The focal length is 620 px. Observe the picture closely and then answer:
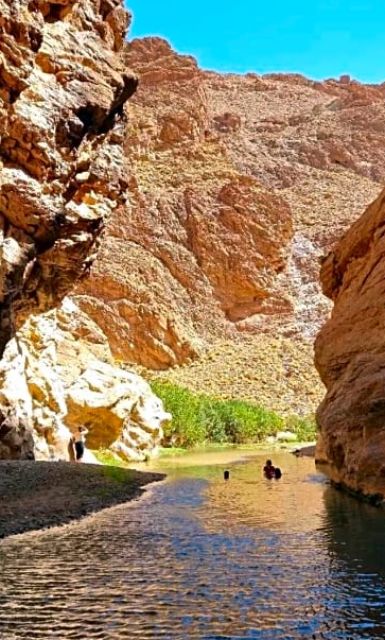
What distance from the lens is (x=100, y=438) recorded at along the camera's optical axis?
3739cm

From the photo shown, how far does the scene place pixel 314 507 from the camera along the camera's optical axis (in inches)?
659

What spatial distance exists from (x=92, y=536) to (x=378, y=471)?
755cm

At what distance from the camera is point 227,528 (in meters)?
14.0

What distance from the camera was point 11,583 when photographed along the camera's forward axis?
9.25m

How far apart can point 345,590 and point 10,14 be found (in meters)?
19.2

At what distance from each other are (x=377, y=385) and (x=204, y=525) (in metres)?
6.33

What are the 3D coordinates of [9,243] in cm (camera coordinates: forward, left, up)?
(2086, 602, 247)

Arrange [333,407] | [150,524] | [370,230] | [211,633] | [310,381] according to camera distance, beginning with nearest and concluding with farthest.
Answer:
1. [211,633]
2. [150,524]
3. [333,407]
4. [370,230]
5. [310,381]

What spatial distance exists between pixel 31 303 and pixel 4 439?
6109mm

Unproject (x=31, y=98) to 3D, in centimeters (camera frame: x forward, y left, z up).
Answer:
(2154, 538, 738)

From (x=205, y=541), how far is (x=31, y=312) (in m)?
18.6

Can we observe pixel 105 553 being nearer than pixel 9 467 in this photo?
Yes

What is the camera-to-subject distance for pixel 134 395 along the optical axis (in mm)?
41332

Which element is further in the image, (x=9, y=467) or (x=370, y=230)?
(x=370, y=230)

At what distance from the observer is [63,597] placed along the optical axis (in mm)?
8585

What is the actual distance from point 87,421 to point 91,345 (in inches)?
773

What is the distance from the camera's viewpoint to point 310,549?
448 inches

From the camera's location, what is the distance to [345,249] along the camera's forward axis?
2833 centimetres

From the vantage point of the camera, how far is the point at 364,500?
1634 cm

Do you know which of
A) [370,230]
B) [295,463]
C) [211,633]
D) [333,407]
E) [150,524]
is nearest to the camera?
[211,633]

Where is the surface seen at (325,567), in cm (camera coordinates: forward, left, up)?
(992, -221, -412)

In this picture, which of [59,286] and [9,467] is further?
[59,286]
